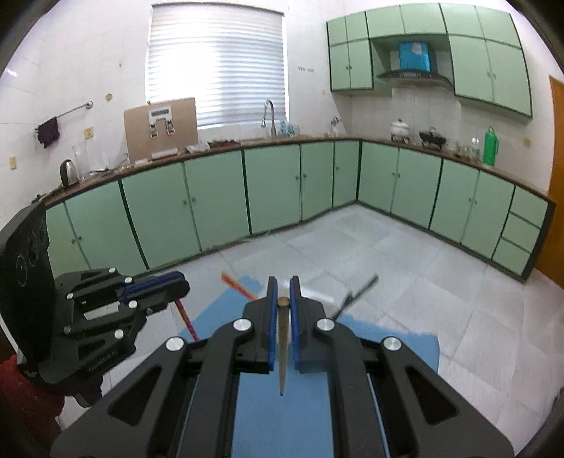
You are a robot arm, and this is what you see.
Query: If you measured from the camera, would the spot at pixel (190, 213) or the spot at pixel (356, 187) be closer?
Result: The spot at pixel (190, 213)
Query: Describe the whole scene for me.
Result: This is a kitchen with a long run of cabinets in pale green under a dark-edged countertop, with matching wall cabinets on the right and a window with blinds at the back. Black gripper parts fill the lower foreground, and a thin light-brown stick stands upright between the central jaws. A blue surface and several thin sticks are visible in the middle, over a pale tiled floor.
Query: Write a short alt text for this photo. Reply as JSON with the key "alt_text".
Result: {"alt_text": "A black gripper with a thin stick between its jaws, in front of a kitchen with pale green cabinets"}
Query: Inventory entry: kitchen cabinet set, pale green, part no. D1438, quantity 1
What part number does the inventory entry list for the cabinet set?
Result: D1438
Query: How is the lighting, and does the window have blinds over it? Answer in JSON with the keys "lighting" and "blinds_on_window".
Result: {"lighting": "bright and fairly even", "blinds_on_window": true}
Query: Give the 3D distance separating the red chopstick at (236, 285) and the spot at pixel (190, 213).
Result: 1.20 m
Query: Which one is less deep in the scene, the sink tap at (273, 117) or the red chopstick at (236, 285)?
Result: The red chopstick
